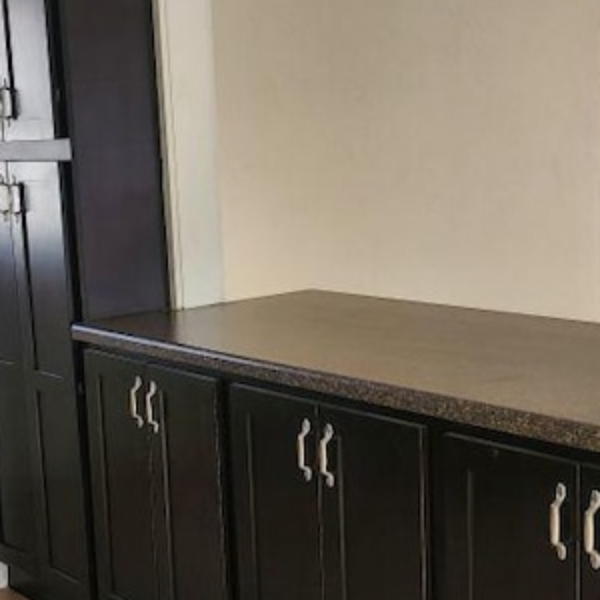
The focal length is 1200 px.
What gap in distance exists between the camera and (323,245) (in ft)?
13.7

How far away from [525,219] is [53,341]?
2323mm

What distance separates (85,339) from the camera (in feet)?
9.98

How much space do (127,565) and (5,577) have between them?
77cm

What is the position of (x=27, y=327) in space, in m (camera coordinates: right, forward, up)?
(-0.75, 3.24, -0.07)

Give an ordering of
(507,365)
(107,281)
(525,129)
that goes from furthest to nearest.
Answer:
(525,129), (107,281), (507,365)

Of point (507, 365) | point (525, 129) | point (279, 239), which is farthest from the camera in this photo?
point (525, 129)

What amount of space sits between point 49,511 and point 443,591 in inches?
57.0

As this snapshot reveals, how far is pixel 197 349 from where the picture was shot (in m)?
2.64

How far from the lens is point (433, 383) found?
7.22 feet

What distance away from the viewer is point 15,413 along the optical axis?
336 cm

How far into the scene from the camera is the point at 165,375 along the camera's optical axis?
2774 mm

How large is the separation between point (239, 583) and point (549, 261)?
2.66 meters

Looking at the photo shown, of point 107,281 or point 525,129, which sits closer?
point 107,281

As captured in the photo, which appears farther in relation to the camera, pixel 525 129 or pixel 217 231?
pixel 525 129

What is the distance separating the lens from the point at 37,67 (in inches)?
120

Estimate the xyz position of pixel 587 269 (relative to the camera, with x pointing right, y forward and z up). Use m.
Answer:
(1.18, 5.12, 0.13)

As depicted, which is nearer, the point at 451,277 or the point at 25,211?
the point at 25,211

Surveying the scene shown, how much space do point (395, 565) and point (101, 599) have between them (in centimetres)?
114

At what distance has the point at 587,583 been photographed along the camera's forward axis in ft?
6.41

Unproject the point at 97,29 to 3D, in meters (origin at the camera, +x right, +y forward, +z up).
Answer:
(-0.52, 3.04, 0.69)

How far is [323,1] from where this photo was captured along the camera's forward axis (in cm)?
408

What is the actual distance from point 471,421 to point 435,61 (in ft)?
8.59
